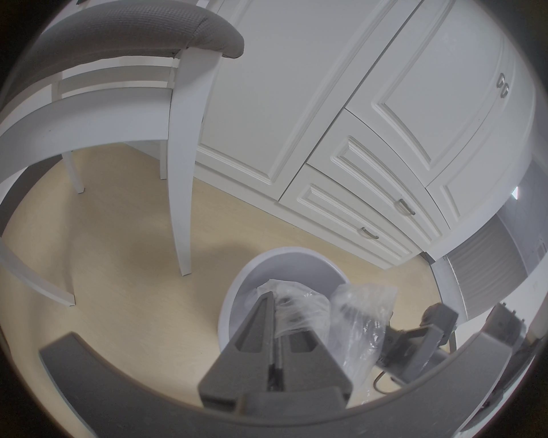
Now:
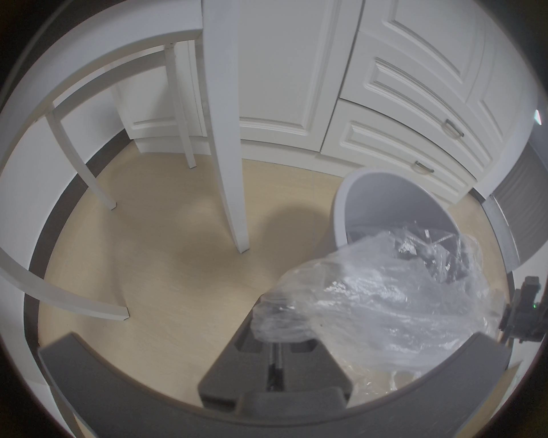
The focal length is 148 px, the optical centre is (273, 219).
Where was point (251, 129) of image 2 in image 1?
[224, 164]
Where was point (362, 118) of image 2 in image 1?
[322, 184]
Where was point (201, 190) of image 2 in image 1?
[164, 205]
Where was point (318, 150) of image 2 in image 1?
[277, 199]
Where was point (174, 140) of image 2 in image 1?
[155, 146]
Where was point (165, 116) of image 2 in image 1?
hidden
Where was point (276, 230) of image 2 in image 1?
[218, 262]
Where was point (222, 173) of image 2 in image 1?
[173, 226]
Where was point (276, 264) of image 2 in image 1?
[211, 293]
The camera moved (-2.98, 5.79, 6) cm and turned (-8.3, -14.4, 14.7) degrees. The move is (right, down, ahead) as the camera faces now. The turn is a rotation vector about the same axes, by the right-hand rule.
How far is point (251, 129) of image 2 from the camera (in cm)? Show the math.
Same point in image 1: (224, 164)
Lens distortion: too large to triangulate
Estimated depth ~ 40.8 cm
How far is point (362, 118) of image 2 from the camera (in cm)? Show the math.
Same point in image 1: (322, 184)
Lens distortion: too large to triangulate
Estimated depth ~ 32.1 cm
